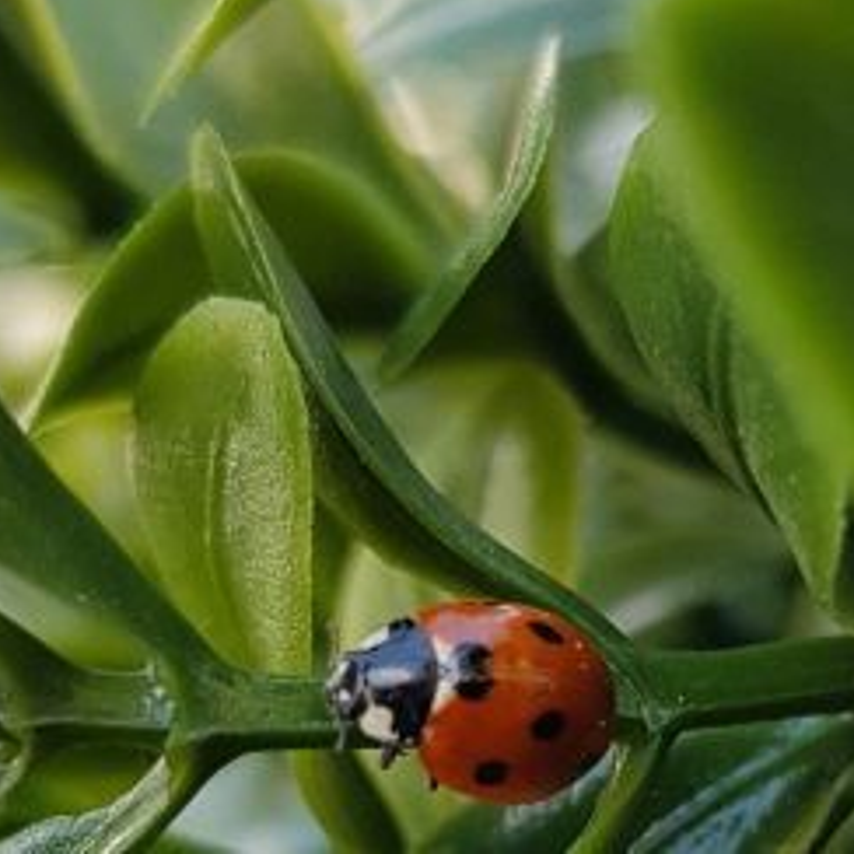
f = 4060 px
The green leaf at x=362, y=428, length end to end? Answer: 0.018 m.
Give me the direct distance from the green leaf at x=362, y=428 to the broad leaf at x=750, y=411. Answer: 0.011 m.
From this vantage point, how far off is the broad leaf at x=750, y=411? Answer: 0.102 m.
